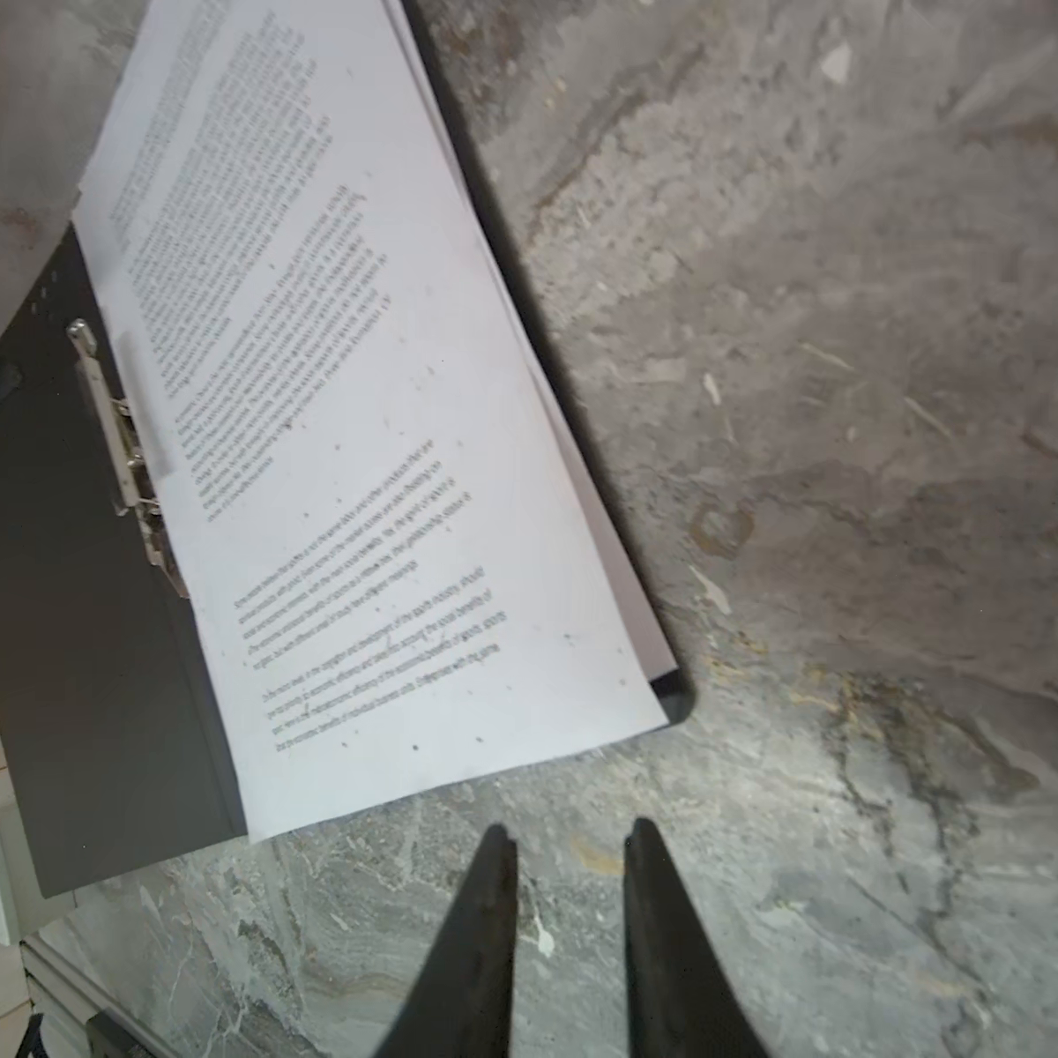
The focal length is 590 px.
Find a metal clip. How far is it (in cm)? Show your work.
Location: (115, 420)
Opposite edges: (77, 319), (155, 565)
Span in pixels = √((155 - 77)² + (565 - 319)²) = 258 px
Physical span ≈ 12.5 cm
Depth = focal length · physical span / span in pixels = 590 · 12.5 / 258 = 28.6 cm
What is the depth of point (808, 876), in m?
0.130
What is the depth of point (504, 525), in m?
0.157
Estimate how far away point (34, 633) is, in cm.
35.9
